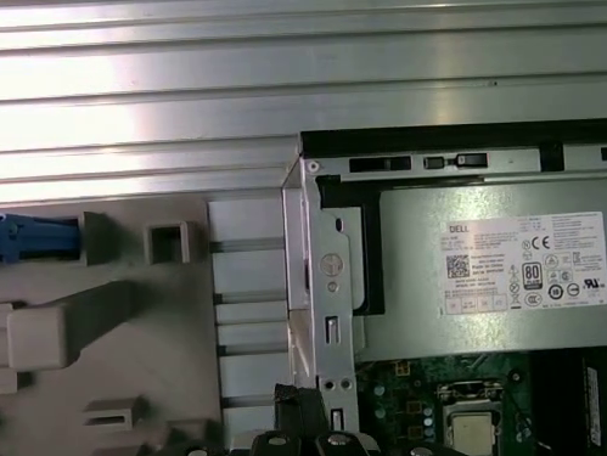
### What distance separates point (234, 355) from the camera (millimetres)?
367 mm

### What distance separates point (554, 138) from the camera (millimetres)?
214 mm

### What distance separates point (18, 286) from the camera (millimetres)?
346 mm

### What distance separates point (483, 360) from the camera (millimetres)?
367 mm

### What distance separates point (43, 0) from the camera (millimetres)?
357 mm

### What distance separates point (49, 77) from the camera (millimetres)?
357 mm

